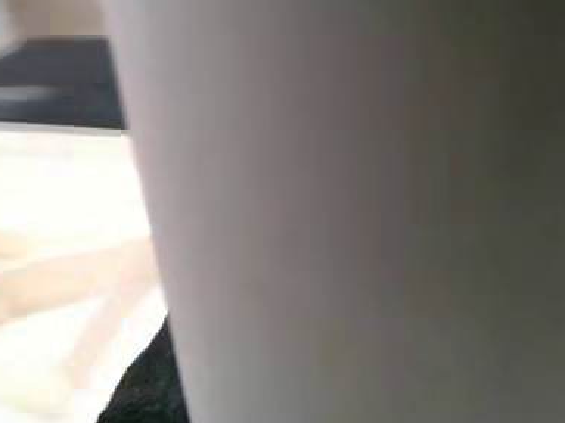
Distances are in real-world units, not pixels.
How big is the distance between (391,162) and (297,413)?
0.095 feet

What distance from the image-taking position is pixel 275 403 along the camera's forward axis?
0.061m

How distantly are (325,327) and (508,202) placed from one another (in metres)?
0.020

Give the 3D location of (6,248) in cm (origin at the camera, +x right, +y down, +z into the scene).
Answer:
(-14.3, 1.9, 31.9)

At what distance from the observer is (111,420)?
6.9cm

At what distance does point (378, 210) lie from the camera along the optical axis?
4.7 centimetres

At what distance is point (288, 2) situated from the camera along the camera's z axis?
0.043m

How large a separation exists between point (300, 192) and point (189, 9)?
0.017m

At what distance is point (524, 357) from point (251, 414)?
28 millimetres

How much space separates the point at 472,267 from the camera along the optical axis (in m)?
0.048

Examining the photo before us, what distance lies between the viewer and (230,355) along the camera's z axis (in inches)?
2.42

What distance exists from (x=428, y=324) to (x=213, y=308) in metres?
0.021

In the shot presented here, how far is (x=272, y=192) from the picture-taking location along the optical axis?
0.165 feet

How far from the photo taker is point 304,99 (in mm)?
45

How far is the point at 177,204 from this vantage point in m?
0.057

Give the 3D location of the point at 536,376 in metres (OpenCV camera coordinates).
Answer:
(0.023, 0.015, 0.053)

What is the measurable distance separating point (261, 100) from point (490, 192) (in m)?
0.019

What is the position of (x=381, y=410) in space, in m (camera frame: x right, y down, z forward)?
(0.010, 0.019, 0.057)
